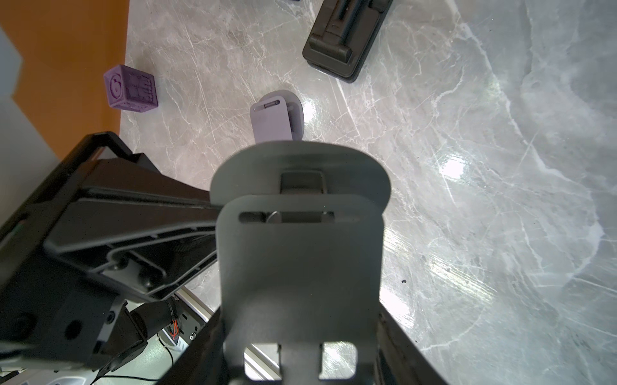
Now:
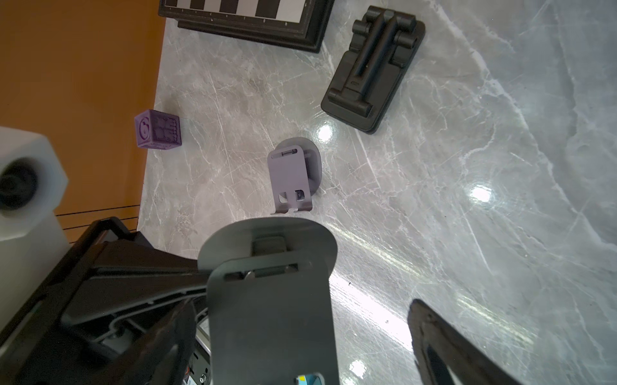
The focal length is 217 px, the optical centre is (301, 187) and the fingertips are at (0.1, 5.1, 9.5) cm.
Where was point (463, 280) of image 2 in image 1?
[432, 214]
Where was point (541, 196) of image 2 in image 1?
[499, 131]
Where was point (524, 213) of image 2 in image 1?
[485, 149]
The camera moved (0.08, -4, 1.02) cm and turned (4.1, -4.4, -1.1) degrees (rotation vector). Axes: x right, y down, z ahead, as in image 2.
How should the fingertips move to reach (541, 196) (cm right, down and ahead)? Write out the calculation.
In image 1: (499, 131)
Lens distortion: small, but non-square pixels can throw off triangulation
Depth by eye: about 19.2 cm
Right of the camera = (x - centre x) * depth / focal length = (541 - 301) * 19.2 / 217 = 21.2 cm
Down from the camera = (y - centre y) * depth / focal length = (196 - 187) * 19.2 / 217 = 0.8 cm
From the fingertips = (right, down, depth) - fingertips = (21.2, 0.8, 19.2) - (0.1, 5.1, 9.5) = (21.1, -4.3, 9.7) cm
Between the fingers? no
